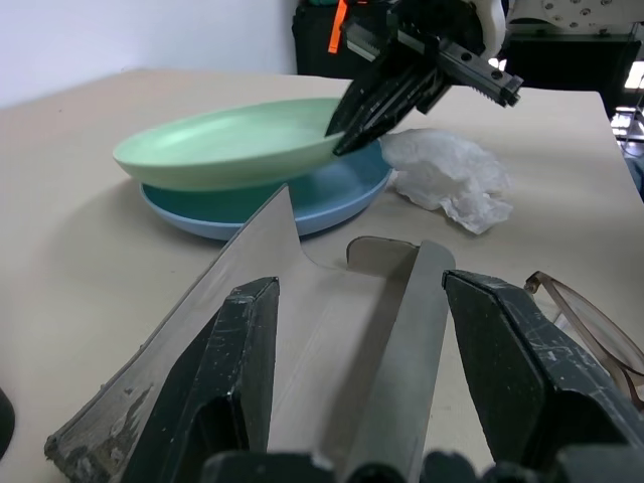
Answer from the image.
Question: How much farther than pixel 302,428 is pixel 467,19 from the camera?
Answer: 5.8 cm behind.

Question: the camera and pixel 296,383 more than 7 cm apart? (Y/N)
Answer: Y

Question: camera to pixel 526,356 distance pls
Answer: It's roughly 6.5 cm from the lens.

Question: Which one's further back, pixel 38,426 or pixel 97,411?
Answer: I'd go with pixel 38,426.

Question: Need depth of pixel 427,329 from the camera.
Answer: The camera is 15.5 cm from pixel 427,329.

